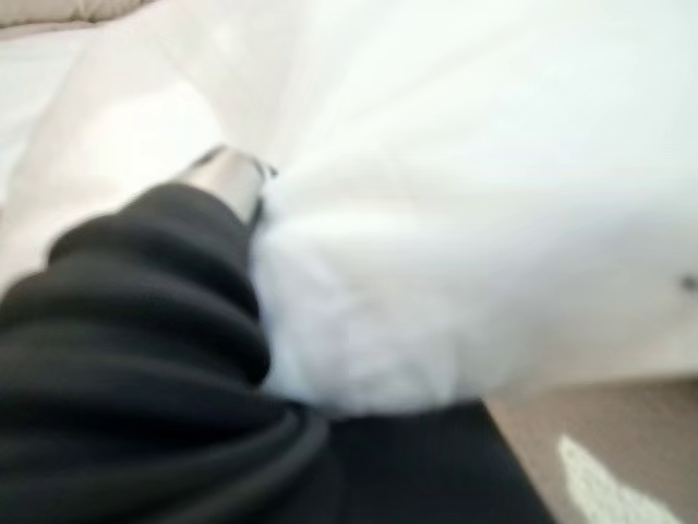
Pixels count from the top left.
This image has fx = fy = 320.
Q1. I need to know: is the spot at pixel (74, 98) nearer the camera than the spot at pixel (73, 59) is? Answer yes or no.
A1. Yes.

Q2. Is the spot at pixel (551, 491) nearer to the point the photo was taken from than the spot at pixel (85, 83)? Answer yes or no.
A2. Yes.

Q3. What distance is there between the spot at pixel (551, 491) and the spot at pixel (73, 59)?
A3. It comes to 21.9 inches.

